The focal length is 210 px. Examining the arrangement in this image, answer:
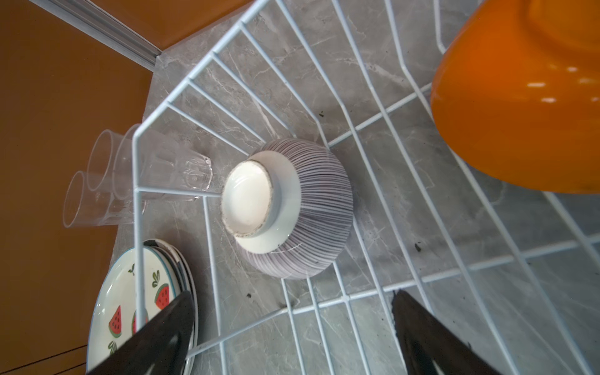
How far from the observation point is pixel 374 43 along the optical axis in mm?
203

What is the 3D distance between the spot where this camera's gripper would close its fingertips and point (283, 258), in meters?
0.048

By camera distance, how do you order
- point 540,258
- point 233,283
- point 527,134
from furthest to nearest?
point 233,283
point 540,258
point 527,134

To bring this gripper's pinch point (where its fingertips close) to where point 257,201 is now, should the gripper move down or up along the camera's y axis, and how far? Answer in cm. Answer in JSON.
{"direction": "up", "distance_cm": 3.8}

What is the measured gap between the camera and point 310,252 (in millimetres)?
141

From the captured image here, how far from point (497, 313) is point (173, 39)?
2.109ft

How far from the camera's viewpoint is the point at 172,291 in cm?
23.0

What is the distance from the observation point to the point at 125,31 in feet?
1.491

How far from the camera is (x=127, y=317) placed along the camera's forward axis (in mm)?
288

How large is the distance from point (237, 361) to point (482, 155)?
27.2cm

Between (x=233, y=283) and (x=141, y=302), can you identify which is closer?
(x=141, y=302)

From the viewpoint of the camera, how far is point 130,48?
47.3 cm

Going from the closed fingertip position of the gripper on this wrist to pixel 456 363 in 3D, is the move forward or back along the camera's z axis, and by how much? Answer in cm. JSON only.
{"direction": "back", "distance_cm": 3.6}

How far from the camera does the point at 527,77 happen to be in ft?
0.287

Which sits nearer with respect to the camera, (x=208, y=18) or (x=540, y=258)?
(x=540, y=258)

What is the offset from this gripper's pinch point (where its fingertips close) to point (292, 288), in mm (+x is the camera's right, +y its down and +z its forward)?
(1, 46, 109)

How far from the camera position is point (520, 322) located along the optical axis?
0.404 feet

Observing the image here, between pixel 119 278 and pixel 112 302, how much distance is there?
0.035m

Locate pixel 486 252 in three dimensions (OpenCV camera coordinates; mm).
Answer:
(125, 43, 136)

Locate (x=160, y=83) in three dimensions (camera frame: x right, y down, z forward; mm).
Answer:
(-280, -193, 444)

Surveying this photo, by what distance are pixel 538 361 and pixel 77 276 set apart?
66.3cm

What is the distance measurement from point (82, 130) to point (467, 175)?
622 mm

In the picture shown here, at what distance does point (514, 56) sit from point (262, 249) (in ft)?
0.515

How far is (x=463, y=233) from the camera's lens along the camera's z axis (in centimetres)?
14.4

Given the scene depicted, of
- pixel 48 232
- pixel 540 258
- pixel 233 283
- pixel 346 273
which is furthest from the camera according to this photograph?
pixel 48 232

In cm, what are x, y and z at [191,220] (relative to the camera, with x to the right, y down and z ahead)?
(-14.8, 5.3, 30.6)

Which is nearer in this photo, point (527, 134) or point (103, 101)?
point (527, 134)
